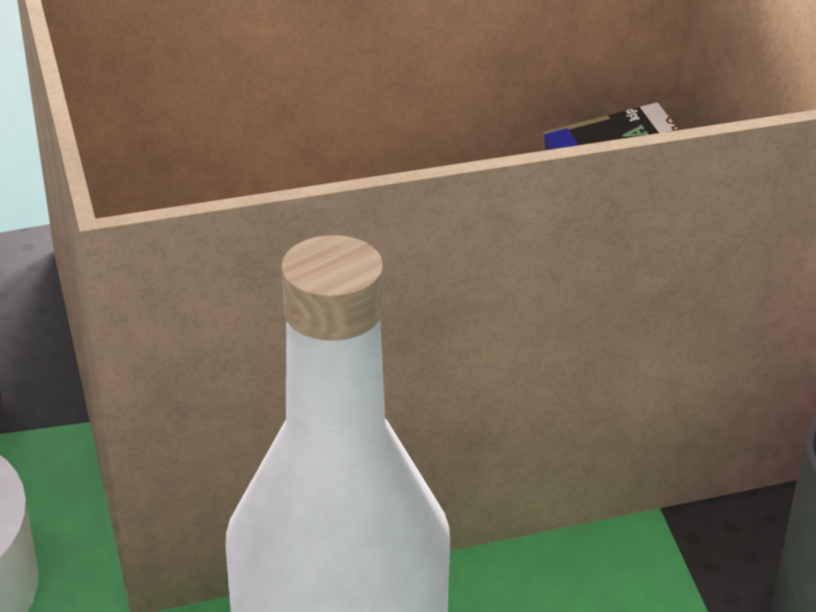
(1) Find the distance between point (802,253) and the camera. I need it in metres.
Solution: About 0.77 m from the camera.
(2) Between point (719,606) and point (607,59), how much farther out is the latter (metres)?
Solution: 0.24 m, approximately.
(3) What's the depth of point (540,148) in this frame (metres)?
Solution: Around 1.07 m.
(4) What's the camera depth reading for point (452,34) (metres)?
Solution: It's 1.00 m away.
(5) Point (182,491) and point (540,148): distance (metres)?
Solution: ~0.41 m
(6) From point (719,606), how far is point (458,408) (metres)?
Solution: That's roughly 0.16 m.
(7) How much distance separates the camera from point (458,408) (metres)?
Solution: Point (458,408) sits about 0.77 m away.
